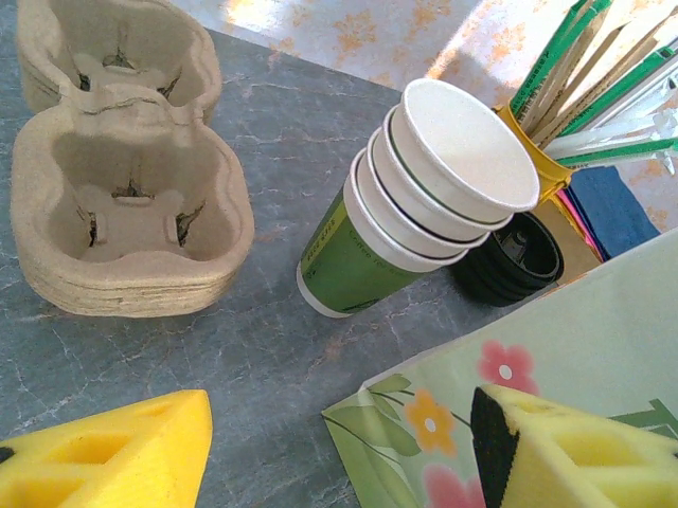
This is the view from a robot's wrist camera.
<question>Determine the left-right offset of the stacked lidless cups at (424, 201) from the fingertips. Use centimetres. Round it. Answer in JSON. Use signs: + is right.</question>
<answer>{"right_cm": 4}</answer>
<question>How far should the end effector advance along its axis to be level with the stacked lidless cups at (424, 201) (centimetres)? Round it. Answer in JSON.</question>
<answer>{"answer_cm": 12}</answer>
